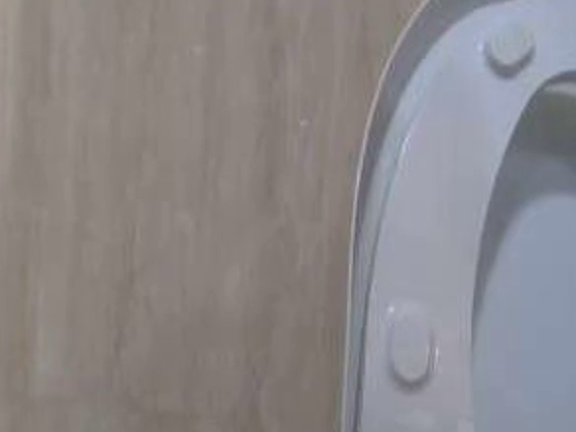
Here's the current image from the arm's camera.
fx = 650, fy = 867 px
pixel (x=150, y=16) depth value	81 cm.
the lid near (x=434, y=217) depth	49 cm.
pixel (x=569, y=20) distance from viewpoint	54 cm.
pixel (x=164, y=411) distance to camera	78 cm.
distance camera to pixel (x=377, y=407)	45 cm.
